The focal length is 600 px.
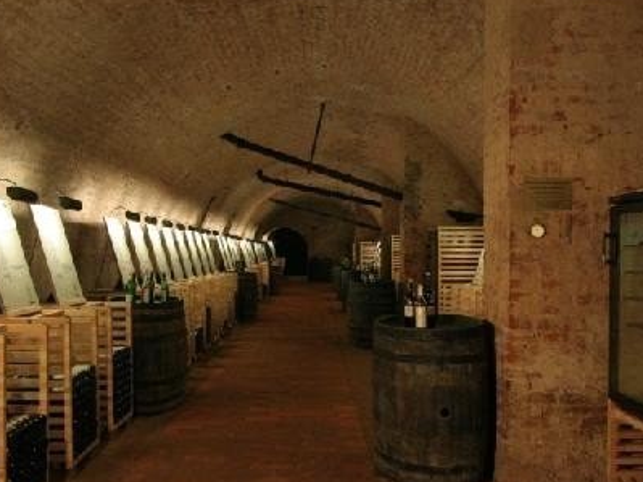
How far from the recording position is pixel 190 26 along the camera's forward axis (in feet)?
20.2

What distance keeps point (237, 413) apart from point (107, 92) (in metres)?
3.54

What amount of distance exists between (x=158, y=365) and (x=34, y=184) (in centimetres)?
219

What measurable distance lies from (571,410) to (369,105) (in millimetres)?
6592

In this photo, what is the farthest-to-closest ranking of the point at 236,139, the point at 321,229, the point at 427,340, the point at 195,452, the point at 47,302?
the point at 321,229 > the point at 236,139 > the point at 47,302 > the point at 195,452 > the point at 427,340

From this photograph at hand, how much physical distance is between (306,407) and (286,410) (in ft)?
0.79

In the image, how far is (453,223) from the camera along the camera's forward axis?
9.67m

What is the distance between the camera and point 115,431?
5.04 m

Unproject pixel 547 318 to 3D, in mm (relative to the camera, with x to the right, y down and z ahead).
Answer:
(1455, 505, 3834)

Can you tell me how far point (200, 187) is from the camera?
1230cm

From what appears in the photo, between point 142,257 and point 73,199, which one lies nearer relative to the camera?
point 73,199

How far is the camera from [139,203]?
9.43 meters

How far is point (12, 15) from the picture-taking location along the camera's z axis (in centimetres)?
434

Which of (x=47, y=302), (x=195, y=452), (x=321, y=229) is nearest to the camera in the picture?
(x=195, y=452)

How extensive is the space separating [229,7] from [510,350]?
4.23 m

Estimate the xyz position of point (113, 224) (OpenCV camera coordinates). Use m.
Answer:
(-2.79, -0.20, 8.11)

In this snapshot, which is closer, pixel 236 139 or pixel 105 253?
pixel 105 253

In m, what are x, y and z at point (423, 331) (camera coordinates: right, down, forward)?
(0.65, 0.58, 3.79)

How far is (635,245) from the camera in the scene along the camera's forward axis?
12.2 feet

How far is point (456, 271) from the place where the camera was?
862 centimetres

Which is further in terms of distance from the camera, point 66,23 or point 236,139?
point 236,139

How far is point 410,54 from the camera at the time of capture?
6.90 metres

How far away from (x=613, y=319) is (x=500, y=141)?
1.36 metres
